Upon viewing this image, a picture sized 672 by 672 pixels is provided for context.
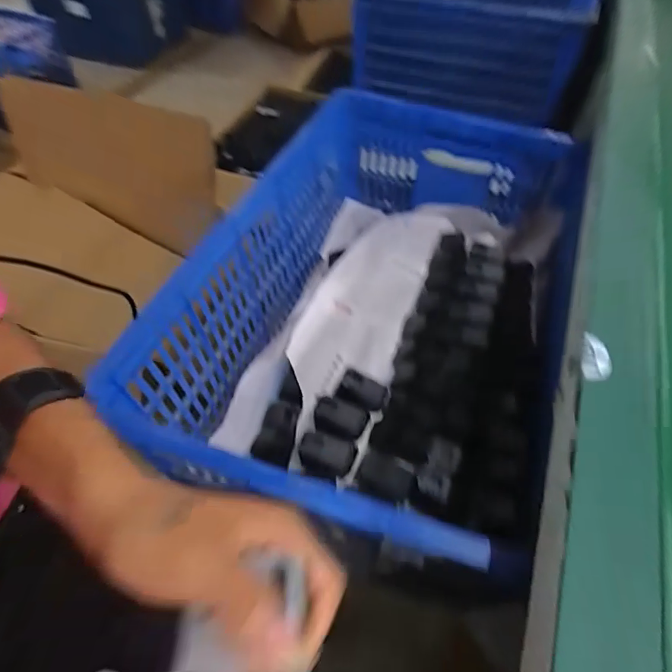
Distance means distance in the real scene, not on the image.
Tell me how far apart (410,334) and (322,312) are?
0.434ft

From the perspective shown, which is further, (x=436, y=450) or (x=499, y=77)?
(x=499, y=77)

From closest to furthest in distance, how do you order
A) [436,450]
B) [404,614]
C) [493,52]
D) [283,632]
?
[283,632]
[436,450]
[404,614]
[493,52]

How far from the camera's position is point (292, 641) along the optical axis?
17.7cm

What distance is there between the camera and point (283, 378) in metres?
0.633

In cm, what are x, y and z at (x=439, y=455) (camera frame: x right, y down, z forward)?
(12.3, 14.0, 49.1)

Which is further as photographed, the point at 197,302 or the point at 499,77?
the point at 499,77

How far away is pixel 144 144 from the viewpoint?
1.222 metres

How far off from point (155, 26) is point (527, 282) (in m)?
2.463

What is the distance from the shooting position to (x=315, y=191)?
0.759 meters

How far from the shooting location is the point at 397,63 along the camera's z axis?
115.9 centimetres

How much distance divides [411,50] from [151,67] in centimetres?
171.5

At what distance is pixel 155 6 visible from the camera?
7.174 feet

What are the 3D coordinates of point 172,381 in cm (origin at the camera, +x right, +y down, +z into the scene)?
(-18.9, 5.3, 52.3)

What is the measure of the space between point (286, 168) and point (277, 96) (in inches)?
45.62

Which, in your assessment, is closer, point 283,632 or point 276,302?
point 283,632

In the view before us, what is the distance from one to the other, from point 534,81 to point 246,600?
50.43 inches

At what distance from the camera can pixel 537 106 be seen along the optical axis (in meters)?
1.109

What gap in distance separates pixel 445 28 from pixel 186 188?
0.834 metres

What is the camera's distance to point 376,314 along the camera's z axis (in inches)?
25.01

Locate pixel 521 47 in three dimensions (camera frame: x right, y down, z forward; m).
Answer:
(0.455, -0.707, 0.988)

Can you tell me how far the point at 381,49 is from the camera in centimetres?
112.5

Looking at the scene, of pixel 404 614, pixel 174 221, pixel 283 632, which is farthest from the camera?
pixel 174 221
